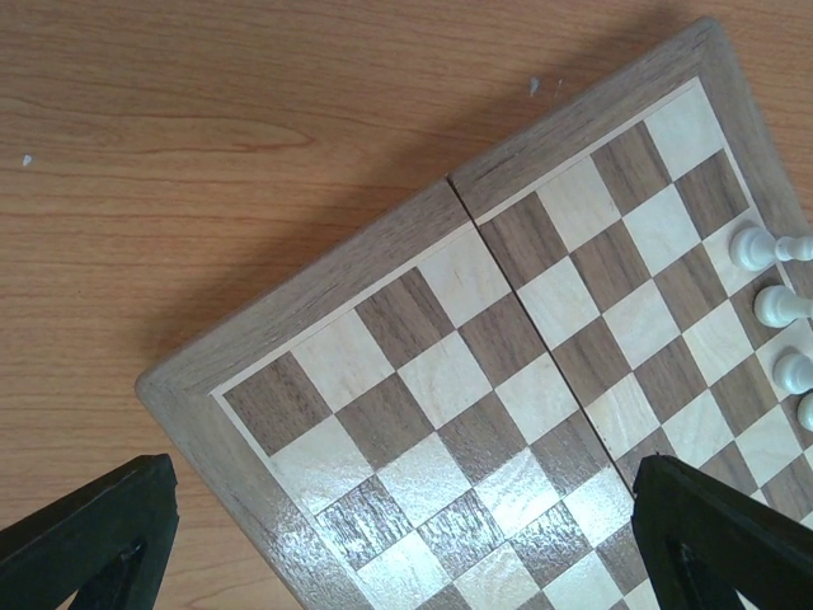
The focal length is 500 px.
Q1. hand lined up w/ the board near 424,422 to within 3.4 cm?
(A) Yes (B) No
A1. B

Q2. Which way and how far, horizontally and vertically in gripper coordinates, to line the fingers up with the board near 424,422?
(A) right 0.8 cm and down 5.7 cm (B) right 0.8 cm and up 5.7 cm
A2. A

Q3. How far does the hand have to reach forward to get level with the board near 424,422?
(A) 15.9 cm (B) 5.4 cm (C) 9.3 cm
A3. C

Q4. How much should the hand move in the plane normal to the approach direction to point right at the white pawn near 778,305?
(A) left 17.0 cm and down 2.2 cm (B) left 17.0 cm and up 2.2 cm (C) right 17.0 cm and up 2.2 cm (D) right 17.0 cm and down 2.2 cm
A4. D

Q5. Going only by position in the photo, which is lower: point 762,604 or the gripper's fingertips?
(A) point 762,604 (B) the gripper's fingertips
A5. A

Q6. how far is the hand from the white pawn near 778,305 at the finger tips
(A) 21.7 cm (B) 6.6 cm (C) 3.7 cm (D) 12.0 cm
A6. A

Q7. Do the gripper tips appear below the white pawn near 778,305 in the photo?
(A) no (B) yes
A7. B

